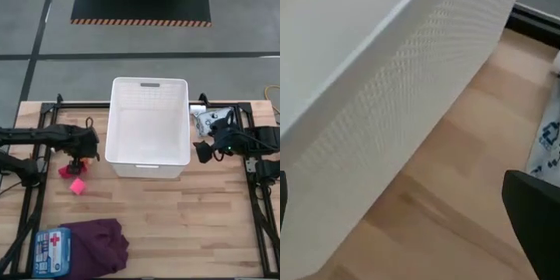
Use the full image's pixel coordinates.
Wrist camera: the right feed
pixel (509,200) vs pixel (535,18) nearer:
pixel (509,200)
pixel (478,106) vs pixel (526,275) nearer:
pixel (526,275)
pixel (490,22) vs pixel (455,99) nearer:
pixel (490,22)
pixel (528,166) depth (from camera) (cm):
33
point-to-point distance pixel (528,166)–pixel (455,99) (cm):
10
